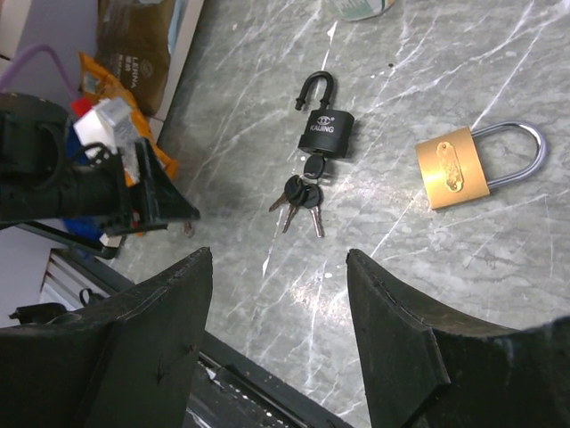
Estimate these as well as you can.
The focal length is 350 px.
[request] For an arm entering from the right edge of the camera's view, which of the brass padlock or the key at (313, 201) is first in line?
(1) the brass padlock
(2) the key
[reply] (1) the brass padlock
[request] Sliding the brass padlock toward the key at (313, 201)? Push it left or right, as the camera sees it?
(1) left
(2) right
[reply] (1) left
